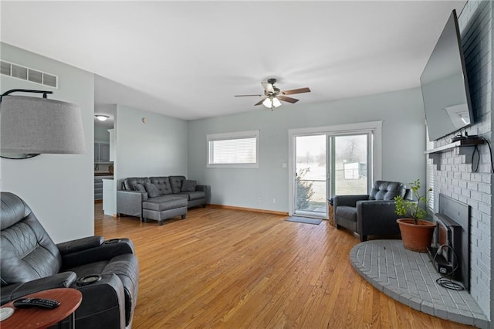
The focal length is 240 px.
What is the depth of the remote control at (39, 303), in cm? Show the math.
Opposite edges: (13, 302), (60, 304)
Real size across the view ≈ 20.2 cm
Apparent size = sqrt((60 - 13)^2 + (304 - 302)^2) = 47 px
Depth = focal length * real size / apparent size = 240 * 20.2 / 47 = 103.1 cm
